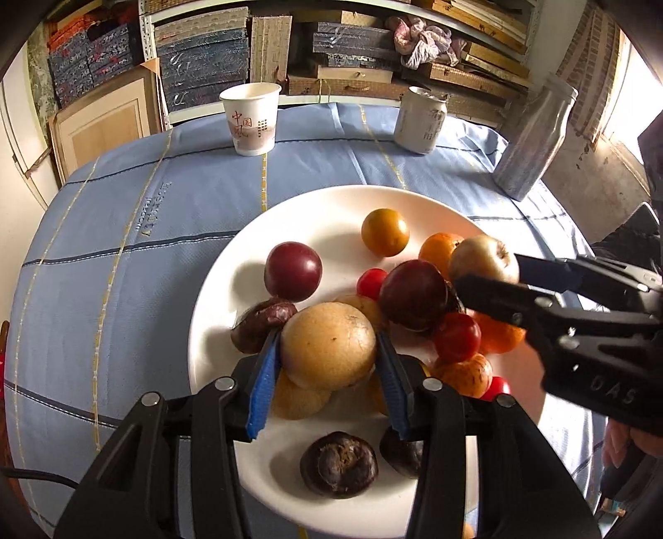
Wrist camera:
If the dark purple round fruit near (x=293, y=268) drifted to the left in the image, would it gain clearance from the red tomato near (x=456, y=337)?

Yes.

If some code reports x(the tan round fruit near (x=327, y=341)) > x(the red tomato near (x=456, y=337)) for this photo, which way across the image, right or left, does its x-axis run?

Left.

